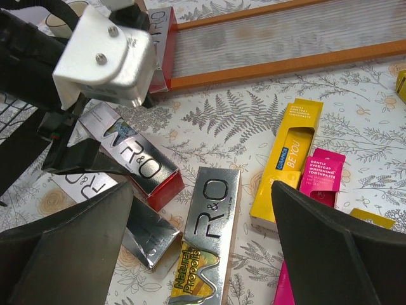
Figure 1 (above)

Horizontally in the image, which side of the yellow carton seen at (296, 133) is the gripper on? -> left
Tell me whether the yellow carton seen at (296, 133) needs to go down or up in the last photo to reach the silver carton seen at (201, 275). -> down
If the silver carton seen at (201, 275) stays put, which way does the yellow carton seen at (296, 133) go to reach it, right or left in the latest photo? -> left
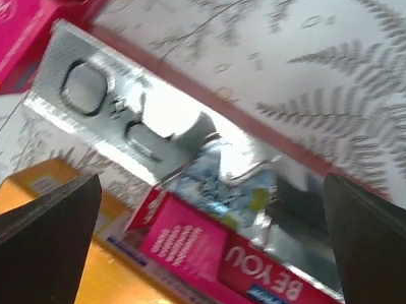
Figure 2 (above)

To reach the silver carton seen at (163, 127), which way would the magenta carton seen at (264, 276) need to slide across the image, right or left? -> left
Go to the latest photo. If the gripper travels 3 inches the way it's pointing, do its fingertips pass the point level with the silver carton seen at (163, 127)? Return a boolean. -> true
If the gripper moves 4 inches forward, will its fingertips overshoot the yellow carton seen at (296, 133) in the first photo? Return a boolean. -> false
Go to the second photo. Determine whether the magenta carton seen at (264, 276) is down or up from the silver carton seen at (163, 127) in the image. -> down
